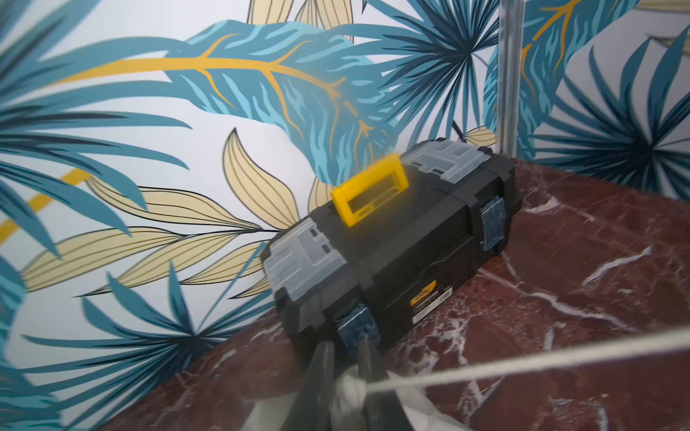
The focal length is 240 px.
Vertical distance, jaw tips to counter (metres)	0.311
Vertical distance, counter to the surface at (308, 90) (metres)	0.339
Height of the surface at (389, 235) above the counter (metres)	0.181
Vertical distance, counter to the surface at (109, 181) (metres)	0.347
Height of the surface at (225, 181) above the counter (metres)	0.274
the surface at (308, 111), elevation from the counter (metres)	0.310
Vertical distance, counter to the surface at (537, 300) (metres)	0.000
